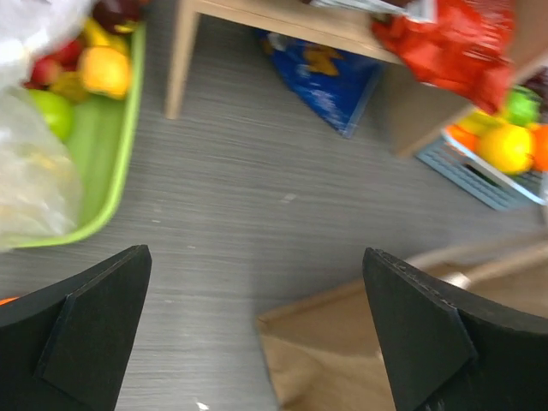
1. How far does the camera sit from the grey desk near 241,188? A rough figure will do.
53 cm
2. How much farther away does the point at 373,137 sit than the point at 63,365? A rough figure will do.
56 cm
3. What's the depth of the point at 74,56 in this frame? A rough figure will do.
44 cm
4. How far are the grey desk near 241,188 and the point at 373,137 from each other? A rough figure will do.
26 cm
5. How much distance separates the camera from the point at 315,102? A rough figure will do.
60 cm
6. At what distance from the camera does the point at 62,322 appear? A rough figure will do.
8 cm
